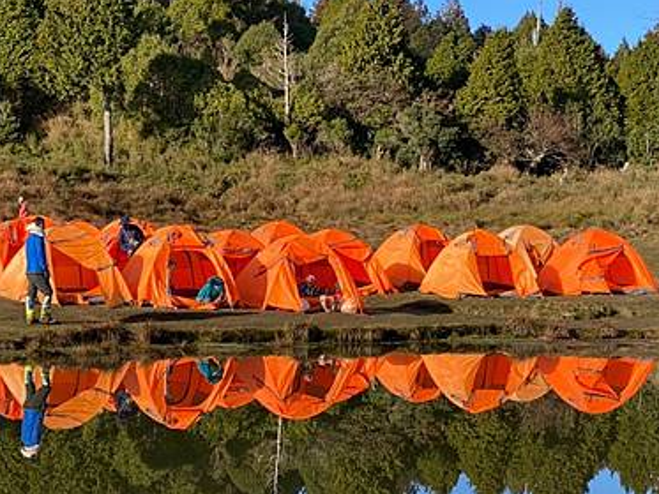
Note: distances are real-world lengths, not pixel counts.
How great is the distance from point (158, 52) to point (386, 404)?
4144 cm

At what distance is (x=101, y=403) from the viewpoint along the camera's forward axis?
50.7 ft

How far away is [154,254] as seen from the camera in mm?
25104

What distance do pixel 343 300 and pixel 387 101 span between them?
3446 centimetres

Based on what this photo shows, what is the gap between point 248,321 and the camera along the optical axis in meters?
23.2

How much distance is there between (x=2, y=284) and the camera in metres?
25.4

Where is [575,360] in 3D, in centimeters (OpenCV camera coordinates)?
(436, 203, 2086)

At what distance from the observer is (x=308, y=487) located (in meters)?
11.8

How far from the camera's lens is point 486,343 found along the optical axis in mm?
22891

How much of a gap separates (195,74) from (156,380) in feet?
135

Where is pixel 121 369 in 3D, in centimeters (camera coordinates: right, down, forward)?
(-331, 195, 1845)

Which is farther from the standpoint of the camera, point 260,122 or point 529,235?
point 260,122

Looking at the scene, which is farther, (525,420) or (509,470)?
(525,420)

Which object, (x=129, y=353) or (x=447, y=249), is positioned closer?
(x=129, y=353)

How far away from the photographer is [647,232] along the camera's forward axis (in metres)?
42.2

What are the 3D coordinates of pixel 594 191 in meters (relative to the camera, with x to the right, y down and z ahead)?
(11.20, -2.35, 49.83)

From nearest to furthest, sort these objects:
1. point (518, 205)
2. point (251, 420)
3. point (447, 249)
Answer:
point (251, 420)
point (447, 249)
point (518, 205)

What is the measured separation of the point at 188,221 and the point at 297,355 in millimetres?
24217

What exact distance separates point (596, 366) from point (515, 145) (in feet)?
133

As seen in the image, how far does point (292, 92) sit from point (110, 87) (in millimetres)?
11106

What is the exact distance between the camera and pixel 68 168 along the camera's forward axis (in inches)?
1943

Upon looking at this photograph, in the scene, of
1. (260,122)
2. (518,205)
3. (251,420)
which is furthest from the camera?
(260,122)

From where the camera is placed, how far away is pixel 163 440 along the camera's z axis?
13510 millimetres
